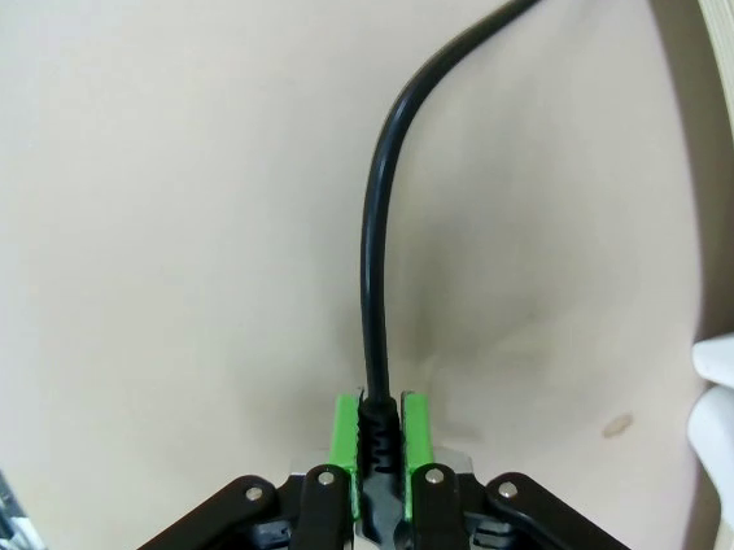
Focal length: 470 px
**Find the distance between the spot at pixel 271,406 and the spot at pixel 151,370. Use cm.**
5.8 centimeters.

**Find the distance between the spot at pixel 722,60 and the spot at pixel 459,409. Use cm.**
16.9 centimeters.

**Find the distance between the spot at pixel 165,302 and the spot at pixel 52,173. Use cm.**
8.3 centimeters.

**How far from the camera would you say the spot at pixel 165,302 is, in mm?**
185 millimeters.

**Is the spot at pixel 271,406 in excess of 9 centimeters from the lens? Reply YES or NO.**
YES.

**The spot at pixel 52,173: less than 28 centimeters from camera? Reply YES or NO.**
YES.

